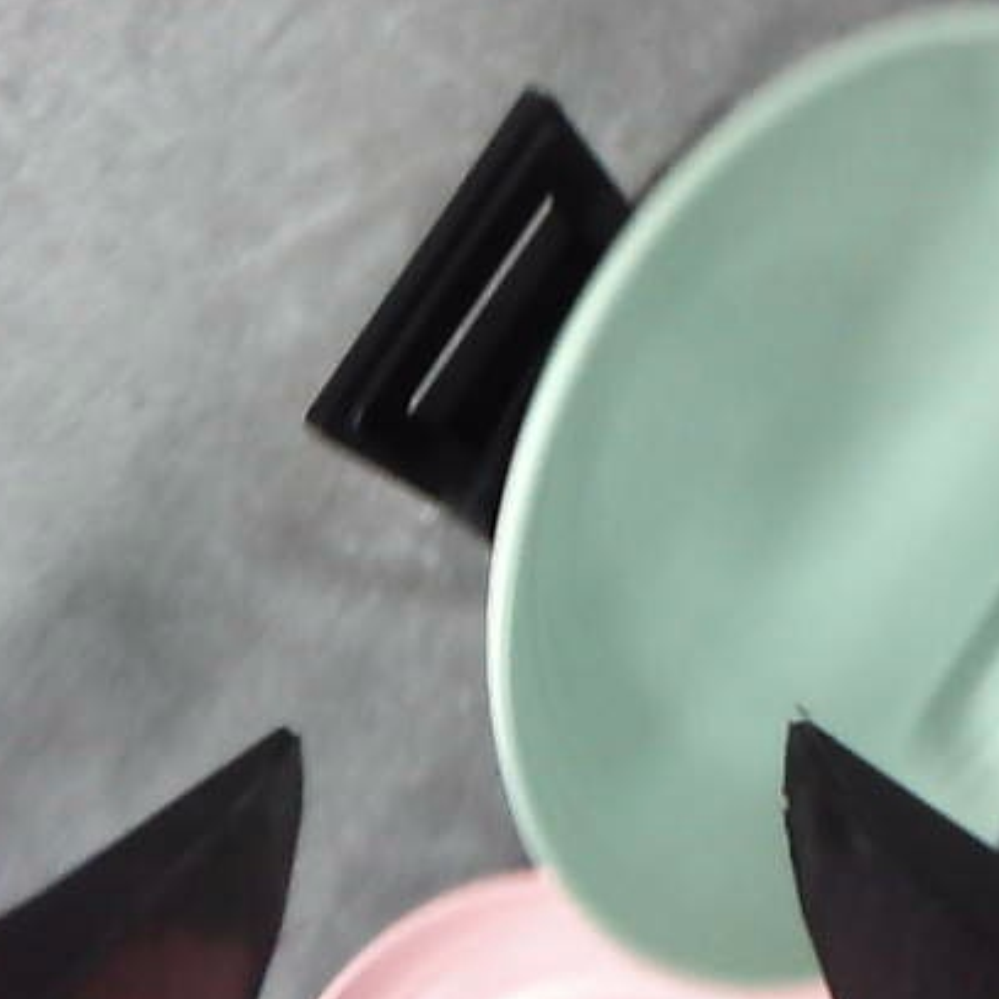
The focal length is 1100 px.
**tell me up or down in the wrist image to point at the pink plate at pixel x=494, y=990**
down

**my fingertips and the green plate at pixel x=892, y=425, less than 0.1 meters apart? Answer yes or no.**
No.

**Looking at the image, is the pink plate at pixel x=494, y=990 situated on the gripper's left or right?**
left

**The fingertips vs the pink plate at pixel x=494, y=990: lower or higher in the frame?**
Higher.

